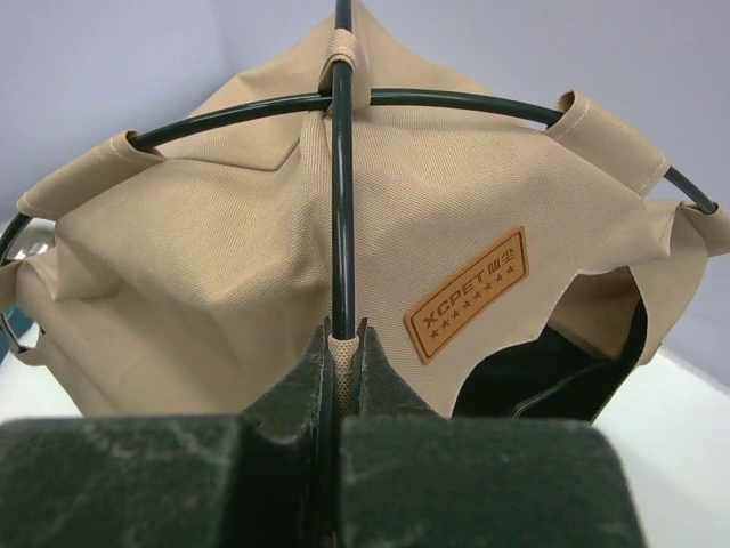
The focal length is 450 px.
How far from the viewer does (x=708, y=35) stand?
1.272 ft

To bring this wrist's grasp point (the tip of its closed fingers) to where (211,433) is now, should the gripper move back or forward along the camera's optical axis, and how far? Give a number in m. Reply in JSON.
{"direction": "back", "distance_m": 0.115}

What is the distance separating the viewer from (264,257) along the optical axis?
0.493 feet

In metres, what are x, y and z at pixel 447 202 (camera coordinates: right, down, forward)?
(0.028, -0.026, 0.157)

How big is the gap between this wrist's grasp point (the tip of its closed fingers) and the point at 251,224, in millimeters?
53

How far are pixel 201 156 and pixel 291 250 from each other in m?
0.07

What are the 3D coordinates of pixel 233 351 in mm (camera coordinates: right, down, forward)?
(-48, 27, 160)

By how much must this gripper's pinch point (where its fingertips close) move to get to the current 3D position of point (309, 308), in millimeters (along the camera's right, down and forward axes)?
(-14, -9, 3)

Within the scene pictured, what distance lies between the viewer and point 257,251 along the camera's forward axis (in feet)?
0.50

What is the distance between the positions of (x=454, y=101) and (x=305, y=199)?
70 millimetres

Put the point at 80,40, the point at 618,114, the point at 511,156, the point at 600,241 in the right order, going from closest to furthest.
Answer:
the point at 511,156, the point at 600,241, the point at 618,114, the point at 80,40

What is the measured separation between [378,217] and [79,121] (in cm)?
83.0

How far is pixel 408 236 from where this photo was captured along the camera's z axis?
15.2cm

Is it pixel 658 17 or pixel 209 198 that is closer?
pixel 209 198

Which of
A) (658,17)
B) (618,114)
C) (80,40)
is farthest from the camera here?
(80,40)

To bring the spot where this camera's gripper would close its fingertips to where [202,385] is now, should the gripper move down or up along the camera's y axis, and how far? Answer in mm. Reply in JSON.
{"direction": "down", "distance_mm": 25}

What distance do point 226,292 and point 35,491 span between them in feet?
0.39

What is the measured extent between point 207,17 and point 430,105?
85.9 cm

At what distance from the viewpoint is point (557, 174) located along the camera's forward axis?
18.4 cm

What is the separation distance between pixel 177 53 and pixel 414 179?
0.86 meters

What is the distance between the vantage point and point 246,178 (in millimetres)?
171

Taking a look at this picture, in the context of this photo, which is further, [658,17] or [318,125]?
[658,17]

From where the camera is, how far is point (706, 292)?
55.2cm

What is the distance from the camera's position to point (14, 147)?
2.318 ft

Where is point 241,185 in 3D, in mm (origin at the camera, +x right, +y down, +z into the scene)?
(-48, -35, 170)

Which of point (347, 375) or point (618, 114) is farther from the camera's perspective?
point (618, 114)

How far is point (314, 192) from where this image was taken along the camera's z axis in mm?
145
